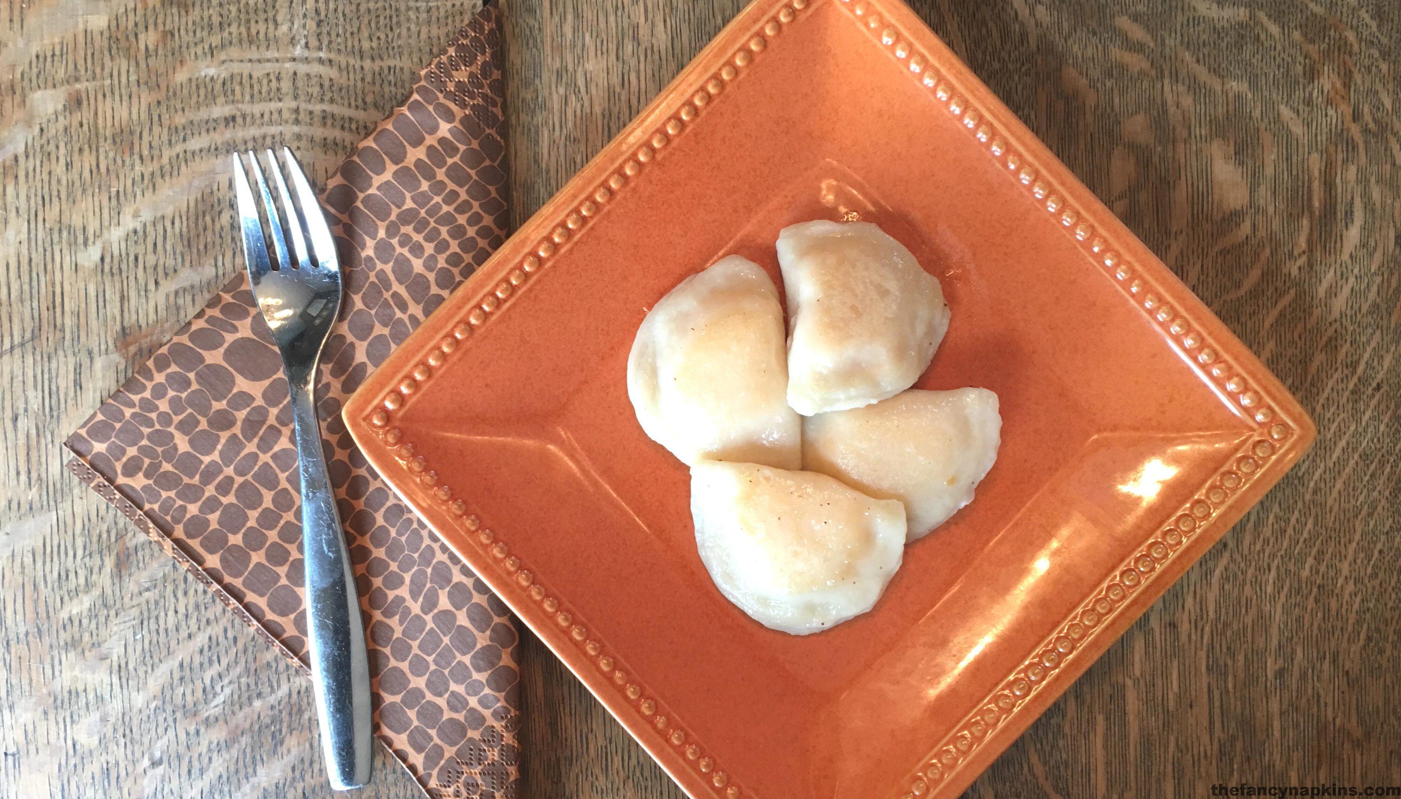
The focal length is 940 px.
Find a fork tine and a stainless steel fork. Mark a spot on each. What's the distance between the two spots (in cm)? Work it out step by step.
Fork tine: at (249, 226), depth ≈ 28.6 cm
Stainless steel fork: at (324, 540), depth ≈ 28.2 cm
Gap in the image plane ≈ 9.8 cm
Depth gap = 28.6 − 28.2 = 0.4 cm
Straight-line distance = √(gap in the image plane² + depth gap²) = √(9.8² + 0.4²) = 9.8 cm
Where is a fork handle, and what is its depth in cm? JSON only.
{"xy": [331, 611], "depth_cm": 28.2}
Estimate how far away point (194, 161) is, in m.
0.302
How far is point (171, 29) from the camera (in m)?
0.301
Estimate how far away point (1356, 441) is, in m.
0.305
